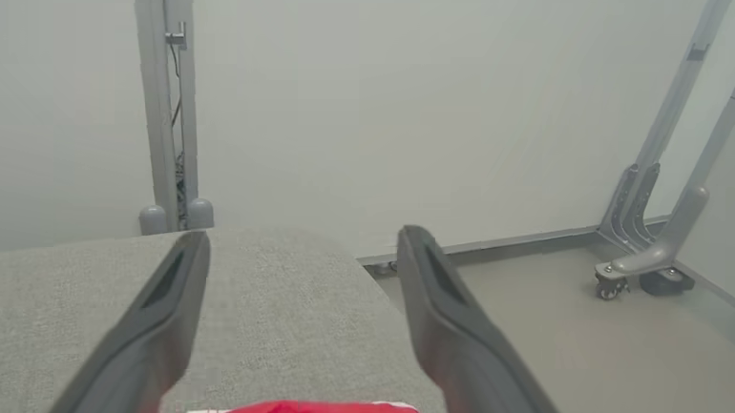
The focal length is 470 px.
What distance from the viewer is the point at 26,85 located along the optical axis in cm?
51.8

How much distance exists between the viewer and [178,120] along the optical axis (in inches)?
24.86

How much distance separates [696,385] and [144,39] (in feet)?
3.312

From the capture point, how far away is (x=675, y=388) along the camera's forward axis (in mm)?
836

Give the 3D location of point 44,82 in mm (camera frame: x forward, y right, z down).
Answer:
(526, -399, -155)

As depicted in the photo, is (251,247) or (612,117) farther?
(612,117)

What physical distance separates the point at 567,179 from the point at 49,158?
37.07 inches

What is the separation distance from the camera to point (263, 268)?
0.382 metres

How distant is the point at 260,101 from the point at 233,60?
0.071m

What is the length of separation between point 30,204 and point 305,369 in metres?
0.528

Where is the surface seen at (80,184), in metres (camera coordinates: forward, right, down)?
(0.606, -0.401, -0.031)

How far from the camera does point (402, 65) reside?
73.2cm

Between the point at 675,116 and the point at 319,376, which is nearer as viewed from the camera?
the point at 319,376

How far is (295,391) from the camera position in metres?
0.278

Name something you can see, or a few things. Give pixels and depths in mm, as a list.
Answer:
- grey upright post [154,10]: 545 mm

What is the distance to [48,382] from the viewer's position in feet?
0.804

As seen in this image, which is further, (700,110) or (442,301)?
(700,110)

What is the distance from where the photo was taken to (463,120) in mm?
837
